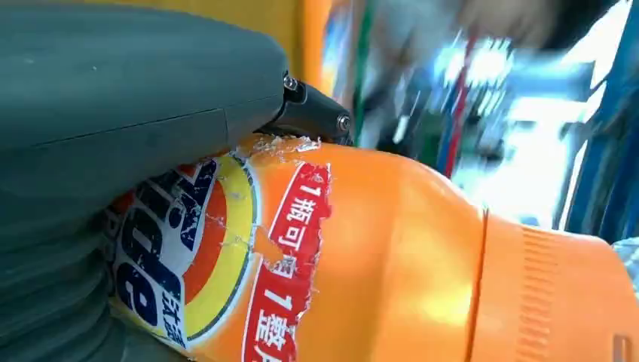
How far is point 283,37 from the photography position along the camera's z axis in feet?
1.638

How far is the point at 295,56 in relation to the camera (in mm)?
531
